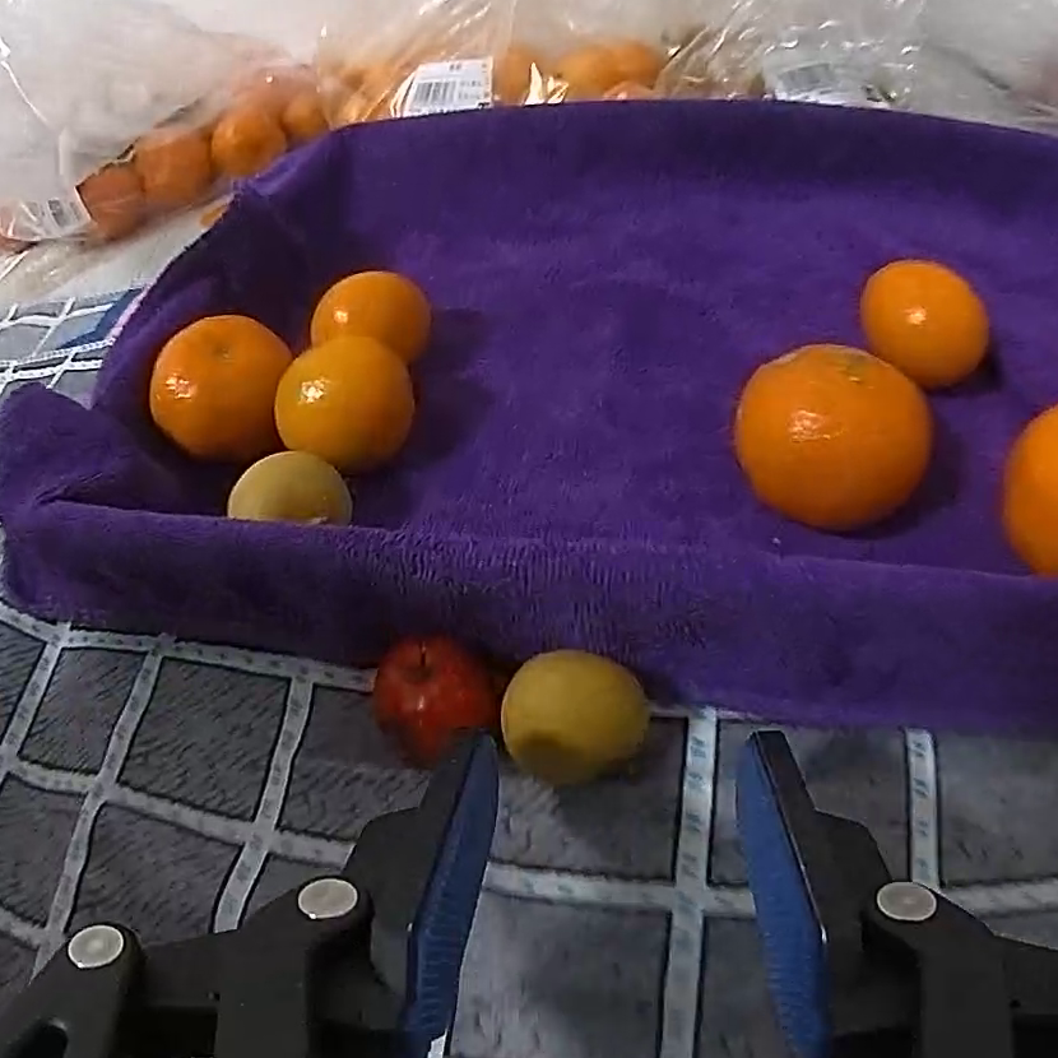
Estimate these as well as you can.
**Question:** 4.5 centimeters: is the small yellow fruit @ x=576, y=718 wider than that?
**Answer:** No

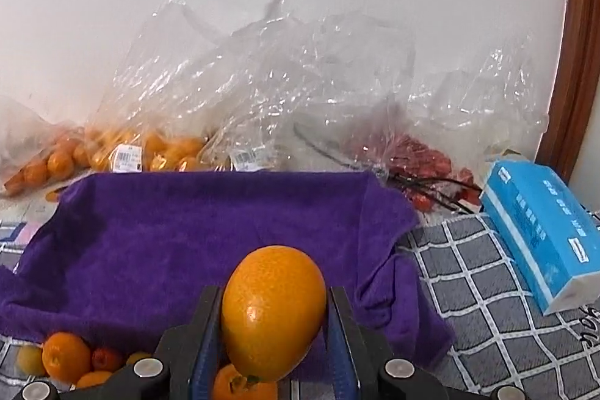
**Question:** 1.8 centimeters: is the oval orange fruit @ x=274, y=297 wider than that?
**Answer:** Yes

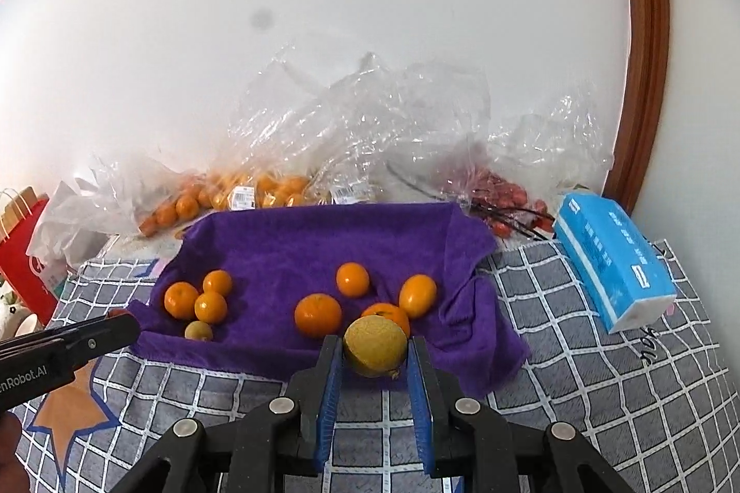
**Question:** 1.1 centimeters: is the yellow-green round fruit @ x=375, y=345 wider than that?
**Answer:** Yes

